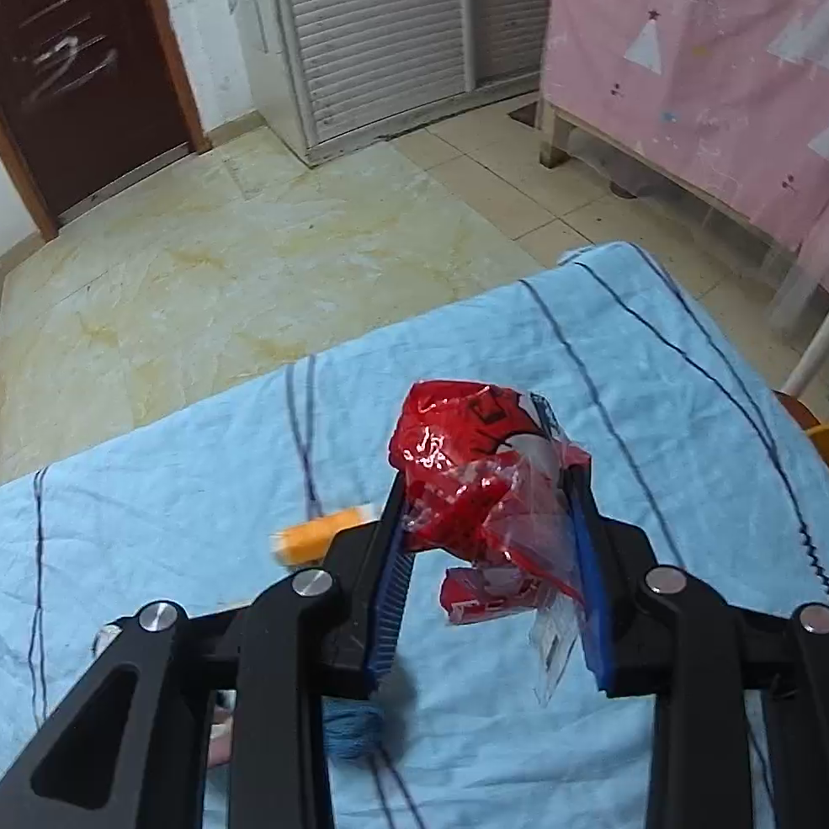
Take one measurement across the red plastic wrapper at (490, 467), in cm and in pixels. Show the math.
True size ≈ 4.9 cm
Edges: (474, 382), (518, 610)
Size in pixels = sqrt((518 - 474)^2 + (610 - 382)^2) = 232 px
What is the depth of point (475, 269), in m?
1.448
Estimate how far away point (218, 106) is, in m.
1.901
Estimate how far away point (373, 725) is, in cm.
17.2
